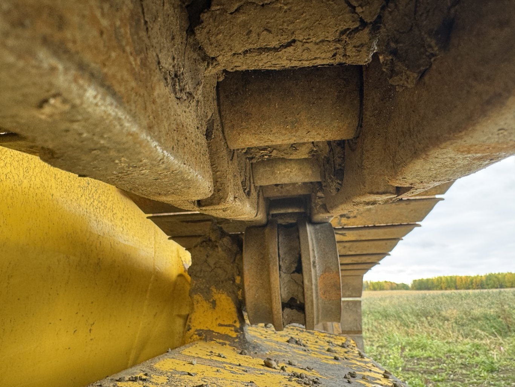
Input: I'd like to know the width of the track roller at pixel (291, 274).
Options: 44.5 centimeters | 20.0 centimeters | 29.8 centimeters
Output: 20.0 centimeters
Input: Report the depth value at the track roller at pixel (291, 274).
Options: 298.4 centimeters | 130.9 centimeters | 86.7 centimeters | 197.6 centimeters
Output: 86.7 centimeters
